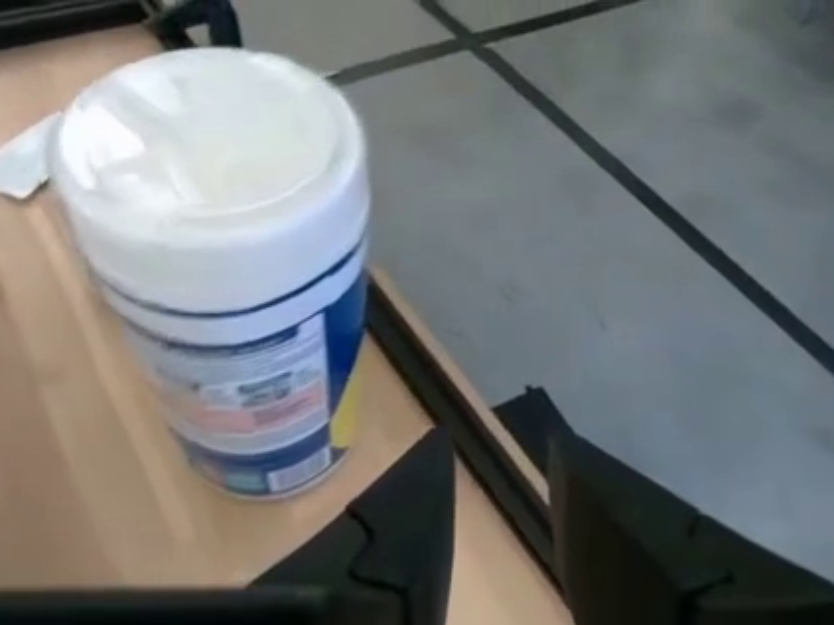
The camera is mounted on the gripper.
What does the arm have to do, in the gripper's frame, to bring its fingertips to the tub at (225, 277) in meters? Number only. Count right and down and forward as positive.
(-0.081, -0.007, +0.103)
